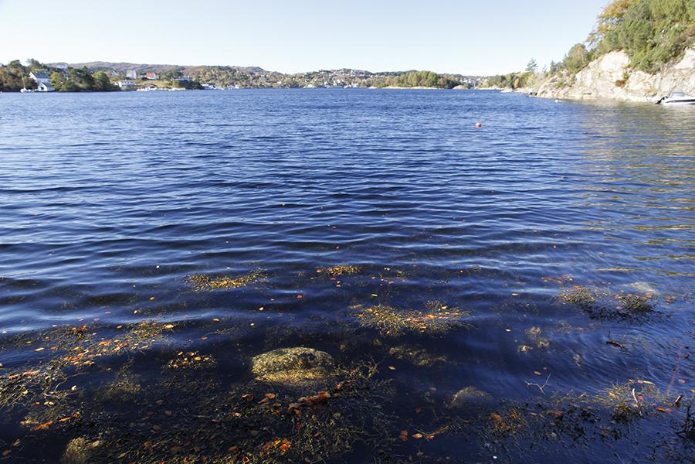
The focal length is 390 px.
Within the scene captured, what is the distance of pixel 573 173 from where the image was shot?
24094 mm

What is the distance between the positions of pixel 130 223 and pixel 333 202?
8713 mm

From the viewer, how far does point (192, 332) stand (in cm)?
861

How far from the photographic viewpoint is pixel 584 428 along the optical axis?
19.5 ft

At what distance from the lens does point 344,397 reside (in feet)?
21.8

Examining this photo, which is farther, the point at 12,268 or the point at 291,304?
the point at 12,268

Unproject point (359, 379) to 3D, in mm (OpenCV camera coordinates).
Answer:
(220, 2698, 7125)

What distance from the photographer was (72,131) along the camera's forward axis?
45031 millimetres

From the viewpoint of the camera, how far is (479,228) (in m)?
15.1

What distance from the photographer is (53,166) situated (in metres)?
26.3

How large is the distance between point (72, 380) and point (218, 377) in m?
2.62

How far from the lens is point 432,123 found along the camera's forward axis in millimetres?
57406

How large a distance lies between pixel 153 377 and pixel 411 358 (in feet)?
16.1

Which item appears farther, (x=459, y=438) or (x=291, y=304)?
(x=291, y=304)

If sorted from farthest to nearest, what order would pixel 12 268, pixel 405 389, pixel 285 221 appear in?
pixel 285 221, pixel 12 268, pixel 405 389

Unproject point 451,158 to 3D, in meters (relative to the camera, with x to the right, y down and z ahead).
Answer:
(8.09, -5.68, 30.27)

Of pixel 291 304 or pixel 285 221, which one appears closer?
pixel 291 304

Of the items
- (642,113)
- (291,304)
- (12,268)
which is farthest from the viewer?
(642,113)

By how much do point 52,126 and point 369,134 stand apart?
40.7 meters

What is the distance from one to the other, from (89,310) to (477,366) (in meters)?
9.04

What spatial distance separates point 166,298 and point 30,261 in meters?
5.69

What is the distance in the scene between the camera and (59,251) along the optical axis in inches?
510

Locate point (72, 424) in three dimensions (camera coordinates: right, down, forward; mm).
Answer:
(-4334, 3034, 6117)
